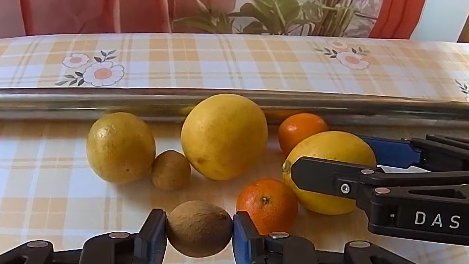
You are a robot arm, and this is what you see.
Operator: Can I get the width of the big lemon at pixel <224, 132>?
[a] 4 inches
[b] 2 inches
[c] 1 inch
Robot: b
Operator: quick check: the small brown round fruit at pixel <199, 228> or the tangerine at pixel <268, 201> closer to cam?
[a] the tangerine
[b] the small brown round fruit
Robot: b
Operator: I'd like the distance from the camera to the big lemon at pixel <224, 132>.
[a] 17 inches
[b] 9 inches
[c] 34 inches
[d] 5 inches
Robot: b
